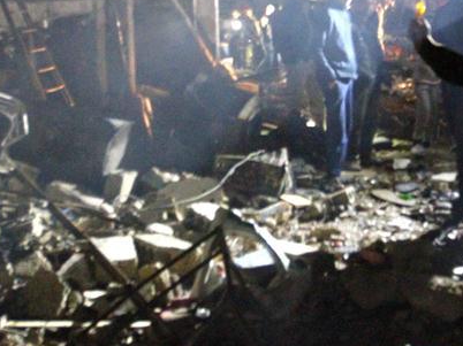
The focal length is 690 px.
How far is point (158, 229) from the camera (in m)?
6.03
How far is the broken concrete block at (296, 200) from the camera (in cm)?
717.6
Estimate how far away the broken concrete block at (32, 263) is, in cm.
518.8
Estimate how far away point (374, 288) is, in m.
4.58
